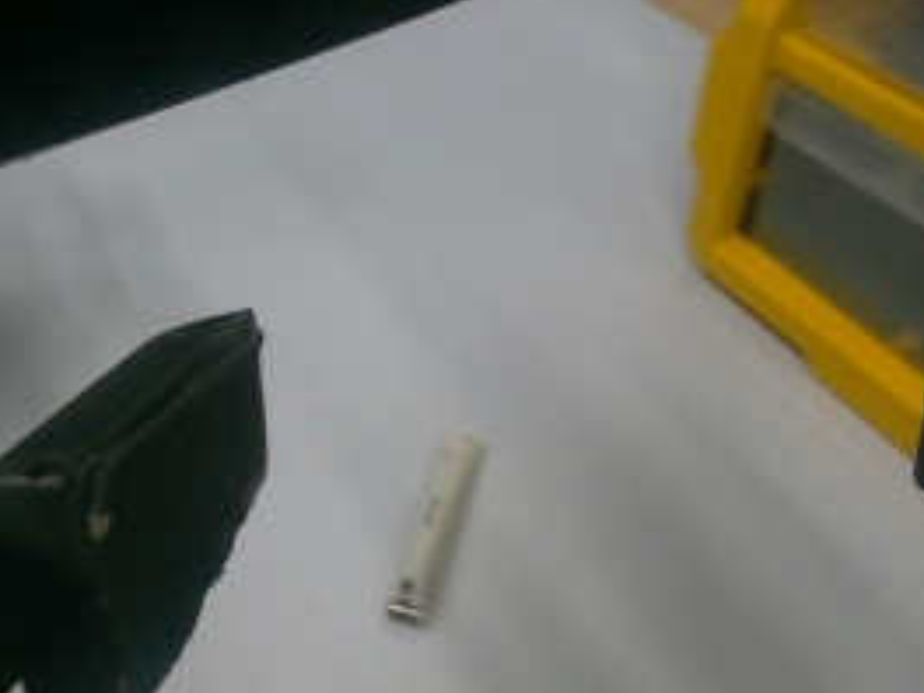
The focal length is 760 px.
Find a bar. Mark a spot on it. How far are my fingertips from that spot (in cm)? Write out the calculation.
Where the fingertips would meet: pixel (573, 351), depth ≈ 11.2 cm
Bar: pixel (432, 526), depth ≈ 25.8 cm
Forward = object depth - fingertip depth = 25.8 - 11.2 = 14.6 cm
Right of the fingertips ≈ -3.6 cm
Down from the fingertips ≈ 6.8 cm
Straight-line distance = √(forward² + right² + down²) = √(14.6² + (-3.6)² + 6.8²) = 16.5 cm
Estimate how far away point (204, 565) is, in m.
0.076
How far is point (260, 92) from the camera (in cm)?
43.6
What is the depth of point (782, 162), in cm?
28.6
